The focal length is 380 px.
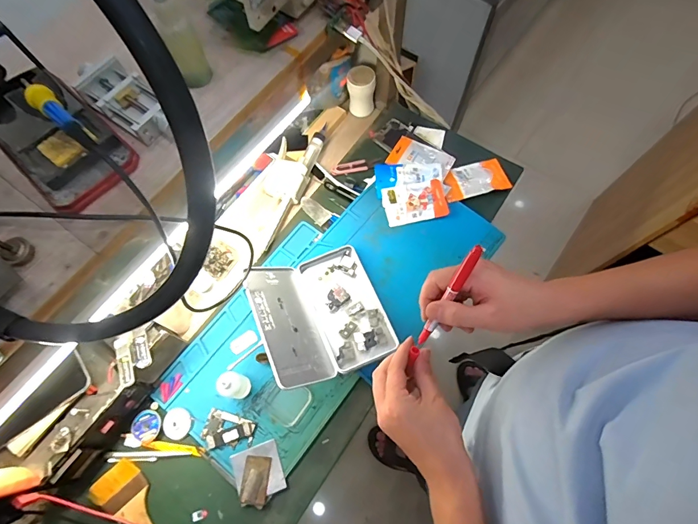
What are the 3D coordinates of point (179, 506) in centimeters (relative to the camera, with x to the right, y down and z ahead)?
(-23.9, 34.5, 54.2)

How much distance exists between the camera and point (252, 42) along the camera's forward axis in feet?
1.484

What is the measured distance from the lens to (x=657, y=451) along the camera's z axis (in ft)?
0.776

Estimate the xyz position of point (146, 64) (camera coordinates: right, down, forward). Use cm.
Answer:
(-9.7, -9.4, 18.3)

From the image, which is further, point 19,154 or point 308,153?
point 308,153

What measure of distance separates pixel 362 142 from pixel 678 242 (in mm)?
651

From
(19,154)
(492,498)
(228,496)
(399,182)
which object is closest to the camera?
(492,498)

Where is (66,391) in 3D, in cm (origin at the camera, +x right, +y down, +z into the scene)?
(-35.2, 16.2, 47.9)

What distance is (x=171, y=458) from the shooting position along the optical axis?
22.19 inches

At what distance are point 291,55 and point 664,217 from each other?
0.885 meters

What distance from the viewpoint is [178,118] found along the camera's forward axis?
0.199 metres

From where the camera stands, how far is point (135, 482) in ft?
1.798

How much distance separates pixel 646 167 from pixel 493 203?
763mm

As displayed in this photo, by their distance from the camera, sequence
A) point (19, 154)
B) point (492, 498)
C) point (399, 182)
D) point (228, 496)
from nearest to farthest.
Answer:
point (492, 498) < point (19, 154) < point (228, 496) < point (399, 182)

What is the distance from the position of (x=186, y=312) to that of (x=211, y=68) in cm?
38.9

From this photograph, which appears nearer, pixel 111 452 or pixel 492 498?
pixel 492 498

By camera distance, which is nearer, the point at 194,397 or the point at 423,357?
the point at 423,357

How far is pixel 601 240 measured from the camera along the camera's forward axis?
1.137m

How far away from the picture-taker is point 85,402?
50.9 centimetres

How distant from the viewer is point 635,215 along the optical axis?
1.026 metres

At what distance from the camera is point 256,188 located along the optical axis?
70.8 centimetres

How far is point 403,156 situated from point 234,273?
1.254 feet

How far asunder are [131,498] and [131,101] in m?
0.526
